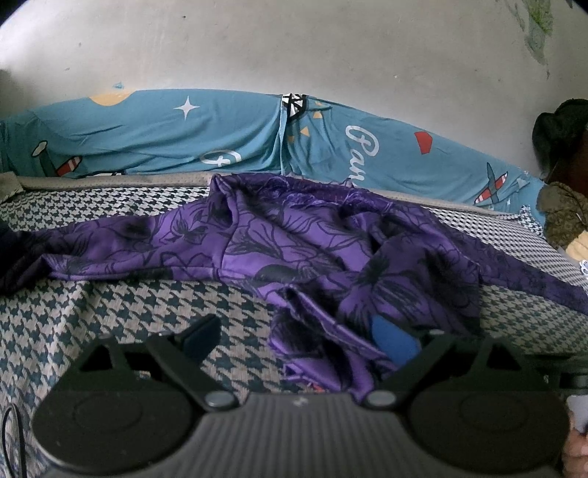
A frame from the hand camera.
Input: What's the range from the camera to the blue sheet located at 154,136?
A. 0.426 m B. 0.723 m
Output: A. 0.426 m
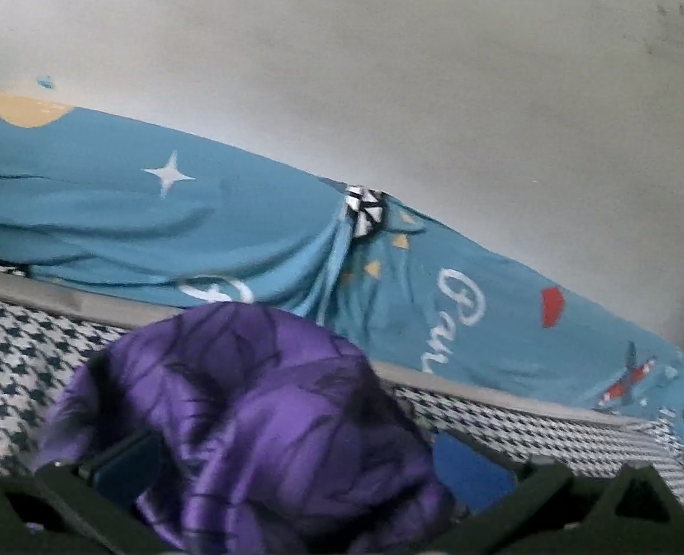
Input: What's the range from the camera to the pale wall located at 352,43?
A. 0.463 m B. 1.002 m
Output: A. 0.463 m
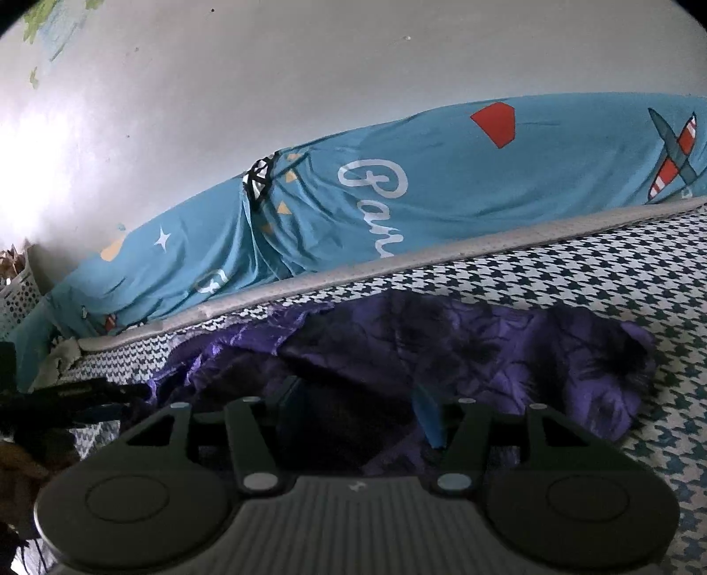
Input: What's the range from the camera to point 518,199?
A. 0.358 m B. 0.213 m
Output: A. 0.358 m
